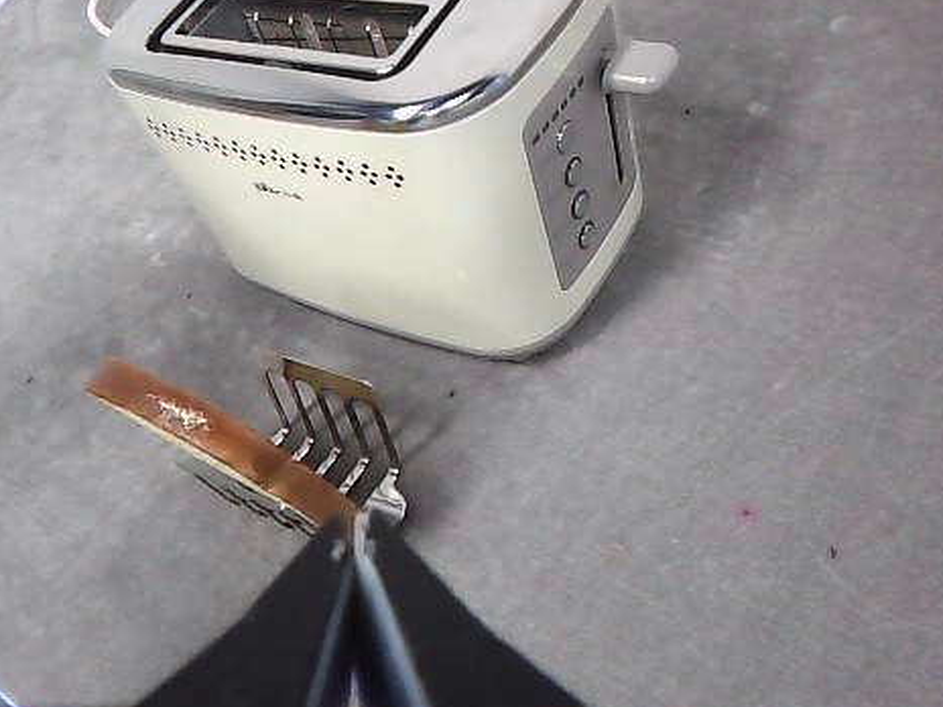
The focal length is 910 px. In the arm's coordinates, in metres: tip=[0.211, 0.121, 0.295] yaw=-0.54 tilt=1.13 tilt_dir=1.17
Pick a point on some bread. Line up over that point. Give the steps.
Bread: pixel (200, 431)
Spot straight below the gripper: below the image
Gap right in the image ≈ -0.102 m
Gap up in the image ≈ 0.153 m
Image right, in the arm's axes = (cos(yaw), sin(yaw)) = (cos(-0.54), sin(-0.54)) = (0.858, -0.514)
Image up, in the arm's axes = (-sin(yaw), cos(yaw)) = (0.514, 0.858)
Move = gap right × image right + gap up × image up = -0.102 × (0.858, -0.514) + 0.153 × (0.514, 0.858) = (-0.009, 0.184) m
Target = tip + move = (0.211, 0.121) + (-0.009, 0.184) = (0.202, 0.305) m
Distance to move = √((-0.009)² + 0.184²) = 0.184 m
Lined up already (within 0.02 m)? 0.184 ≥ 0.02, so no
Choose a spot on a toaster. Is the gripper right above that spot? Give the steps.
Toaster: pixel (381, 181)
Spot straight below the gripper: below the image
Gap right in the image ≈ -0.027 m
Gap up in the image ≈ 0.265 m
Image right, in the arm's axes = (cos(yaw), sin(yaw)) = (cos(-0.54), sin(-0.54)) = (0.858, -0.514)
Image up, in the arm's axes = (-sin(yaw), cos(yaw)) = (0.514, 0.858)
Move = gap right × image right + gap up × image up = -0.027 × (0.858, -0.514) + 0.265 × (0.514, 0.858) = (0.113, 0.241) m
Target = tip + move = (0.211, 0.121) + (0.113, 0.241) = (0.324, 0.362) m
Distance to move = √(0.113² + 0.241²) = 0.266 m
Lined up (within 0.02 m)? 0.266 ≥ 0.02, so no
